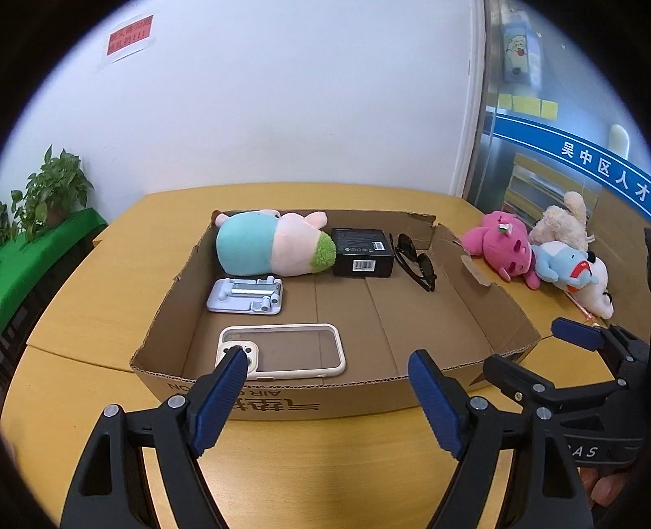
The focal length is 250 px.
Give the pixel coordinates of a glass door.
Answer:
(549, 142)

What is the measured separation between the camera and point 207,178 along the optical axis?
818mm

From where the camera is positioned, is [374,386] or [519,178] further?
[519,178]

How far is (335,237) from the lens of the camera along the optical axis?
1.450 feet

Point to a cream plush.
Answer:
[565, 220]

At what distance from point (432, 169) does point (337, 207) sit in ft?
1.74

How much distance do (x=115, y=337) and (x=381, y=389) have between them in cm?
37.6

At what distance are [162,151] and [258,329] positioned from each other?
2.852 feet

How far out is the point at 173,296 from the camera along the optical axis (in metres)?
0.25

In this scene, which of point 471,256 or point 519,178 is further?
point 519,178

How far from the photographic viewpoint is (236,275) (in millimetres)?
393

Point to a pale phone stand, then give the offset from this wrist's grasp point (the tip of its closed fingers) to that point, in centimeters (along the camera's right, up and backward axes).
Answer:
(246,295), offset (-11.3, 1.5, -20.9)

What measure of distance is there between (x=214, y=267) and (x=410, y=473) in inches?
15.64

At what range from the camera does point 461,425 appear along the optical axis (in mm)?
61

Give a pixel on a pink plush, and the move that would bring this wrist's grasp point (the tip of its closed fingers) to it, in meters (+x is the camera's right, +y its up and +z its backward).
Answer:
(505, 248), offset (0.388, 0.106, -0.309)

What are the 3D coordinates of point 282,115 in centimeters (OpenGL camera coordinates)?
(-15.1, 57.6, -72.0)

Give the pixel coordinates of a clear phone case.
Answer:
(285, 352)

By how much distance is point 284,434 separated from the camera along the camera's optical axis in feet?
0.71

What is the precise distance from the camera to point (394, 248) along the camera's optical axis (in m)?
0.49

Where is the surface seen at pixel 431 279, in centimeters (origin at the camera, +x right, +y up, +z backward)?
(18.6, 0.3, -41.8)

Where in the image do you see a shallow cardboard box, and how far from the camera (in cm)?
(317,400), 19.5 cm

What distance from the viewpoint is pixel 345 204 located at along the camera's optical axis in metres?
0.72

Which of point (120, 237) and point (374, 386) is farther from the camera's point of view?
point (120, 237)
